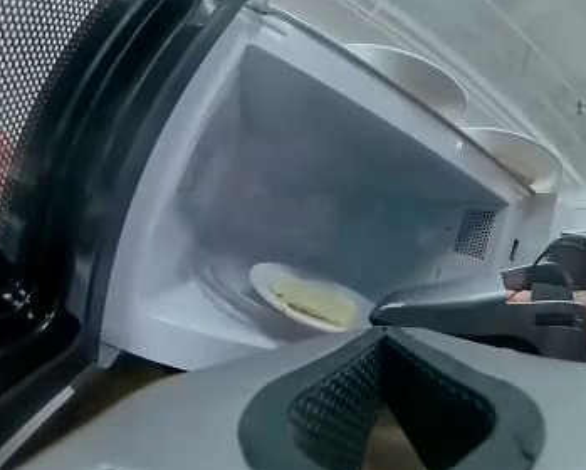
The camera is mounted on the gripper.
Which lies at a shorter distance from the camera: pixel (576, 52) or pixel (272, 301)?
Pixel (272, 301) is the nearer one.
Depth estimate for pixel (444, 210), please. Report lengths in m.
I'd say 0.285 m.
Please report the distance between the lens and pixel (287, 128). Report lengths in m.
The camera is 0.297 m from pixel (287, 128).
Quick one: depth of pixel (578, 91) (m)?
1.512 m, roughly.
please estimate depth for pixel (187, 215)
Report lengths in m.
Pixel (187, 215) sits about 0.336 m away.
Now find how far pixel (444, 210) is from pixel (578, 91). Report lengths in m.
Roughly 3.942 m.
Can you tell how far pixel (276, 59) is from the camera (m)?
Close to 0.146 m.
